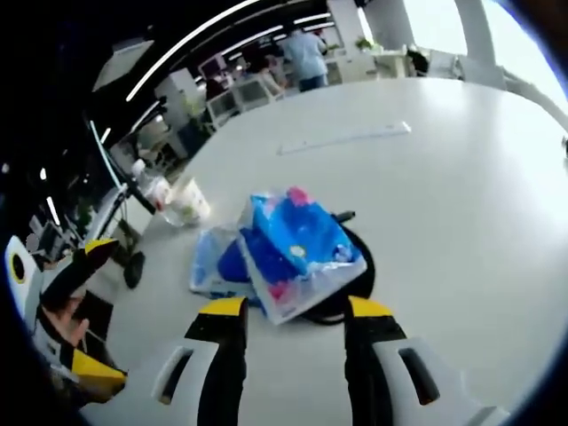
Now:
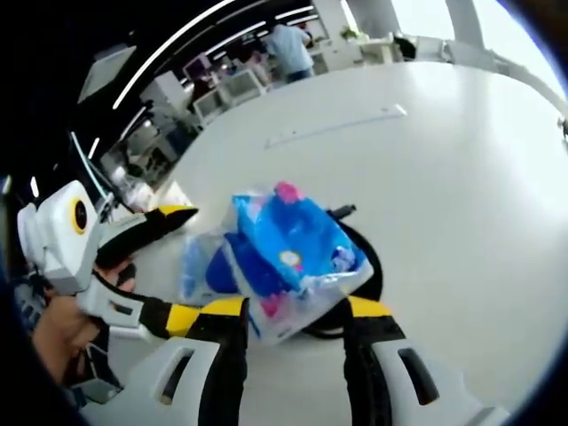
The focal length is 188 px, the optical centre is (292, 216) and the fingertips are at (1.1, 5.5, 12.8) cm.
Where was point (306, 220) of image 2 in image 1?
[312, 221]
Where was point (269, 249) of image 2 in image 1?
[281, 242]
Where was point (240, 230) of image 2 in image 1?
[256, 226]
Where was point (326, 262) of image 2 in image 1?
[327, 255]
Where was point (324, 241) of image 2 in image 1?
[327, 239]
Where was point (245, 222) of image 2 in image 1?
[260, 219]
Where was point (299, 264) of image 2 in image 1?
[305, 255]
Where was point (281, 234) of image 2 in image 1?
[291, 231]
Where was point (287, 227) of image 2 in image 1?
[296, 226]
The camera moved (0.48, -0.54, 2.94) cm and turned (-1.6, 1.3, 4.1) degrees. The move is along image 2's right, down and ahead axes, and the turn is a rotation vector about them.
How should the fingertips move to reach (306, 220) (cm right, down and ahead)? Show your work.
In image 1: (312, 221)
Lens distortion: small
Corrected for the turn = (312, 221) rotated by (1.6, -1.3, -4.1) degrees = (308, 214)
Shift in y = 214 − 220 = -6 px, too small to triangulate
Depth ≈ 16.7 cm
Right of the camera = (x − centre x) × depth ÷ focal length = (306 − 292) × 16.7 ÷ 188 = 1.2 cm
Down from the camera = (y − centre y) × depth ÷ focal length = (220 − 216) × 16.7 ÷ 188 = 0.4 cm
Offset = (right, down, depth) − fingertips = (1.2, 0.4, 16.7) − (1.1, 5.5, 12.8) = (0.1, -5.1, 3.9) cm
Is that point where the fingertips would close? no
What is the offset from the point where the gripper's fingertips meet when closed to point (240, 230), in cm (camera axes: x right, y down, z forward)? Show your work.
In image 1: (256, 226)
Lens distortion: small
Corrected for the turn = (256, 226) rotated by (1.6, -1.3, -4.1) degrees = (252, 223)
Shift in x = 252 − 240 = 12 px
Pixels from centre = 252 − 292 = -40 px
Depth = (focal length × move right − pixels from centre × move ahead) ÷ shift = (188 × 0.48 − (-40) × 2.94) ÷ 12 = (90.24 − (-117.6)) ÷ 12 = 207.84 ÷ 12 = 17.3 cm
Right of the camera = (x − centre x) × depth ÷ focal length = (240 − 292) × 17.3 ÷ 188 = -4.8 cm
Down from the camera = (y − centre y) × depth ÷ focal length = (230 − 216) × 17.3 ÷ 188 = 1.3 cm
Offset = (right, down, depth) − fingertips = (-4.8, 1.3, 17.3) − (1.1, 5.5, 12.8) = (-5.9, -4.2, 4.5) cm
Is that point where the fingertips would close? no
